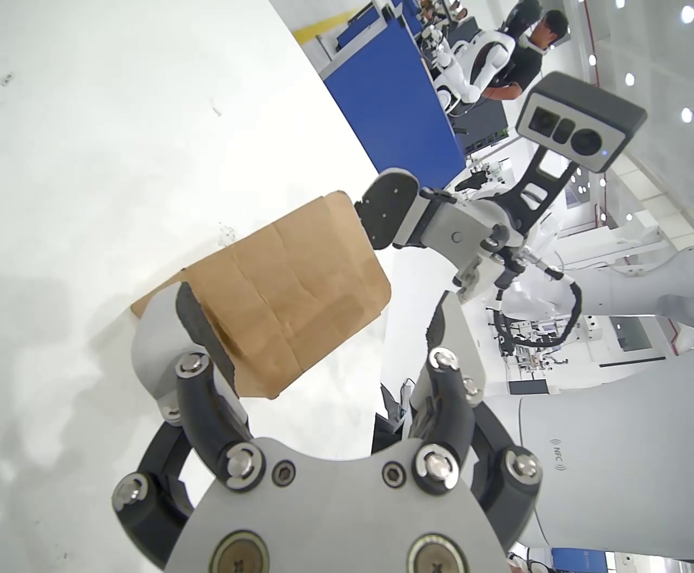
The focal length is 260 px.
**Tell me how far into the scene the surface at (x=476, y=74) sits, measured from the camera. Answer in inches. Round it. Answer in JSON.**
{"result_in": 68}

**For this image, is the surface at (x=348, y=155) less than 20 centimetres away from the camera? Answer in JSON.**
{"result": false}

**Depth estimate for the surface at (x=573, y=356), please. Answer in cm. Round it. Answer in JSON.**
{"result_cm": 569}

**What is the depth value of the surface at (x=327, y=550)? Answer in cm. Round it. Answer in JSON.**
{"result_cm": 5}

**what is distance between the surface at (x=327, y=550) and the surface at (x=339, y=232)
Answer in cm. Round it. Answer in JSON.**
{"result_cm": 14}

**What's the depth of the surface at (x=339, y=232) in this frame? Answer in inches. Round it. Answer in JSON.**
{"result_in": 6}

